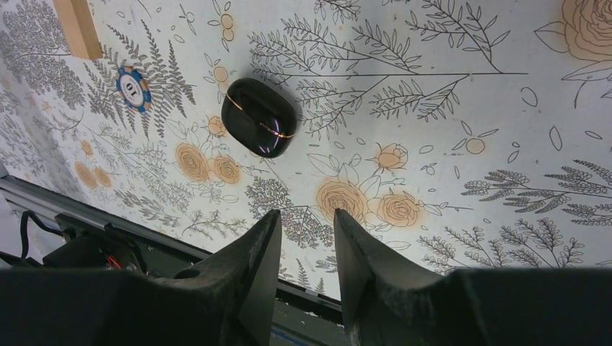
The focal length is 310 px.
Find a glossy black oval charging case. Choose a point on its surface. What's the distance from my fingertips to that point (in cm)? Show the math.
Where the fingertips would meet: at (307, 215), depth ≈ 14.9 cm
Glossy black oval charging case: at (258, 113), depth ≈ 19.7 cm
Forward = object depth − fingertip depth = 19.7 − 14.9 = 4.8 cm
Right of the fingertips ≈ -3.1 cm
Down from the fingertips ≈ -5.8 cm
Total distance = √(forward² + right² + down²) = √(4.8² + (-3.1)² + (-5.8)²) = 8.1 cm
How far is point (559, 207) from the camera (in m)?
0.164
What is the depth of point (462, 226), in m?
0.195
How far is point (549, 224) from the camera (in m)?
0.170
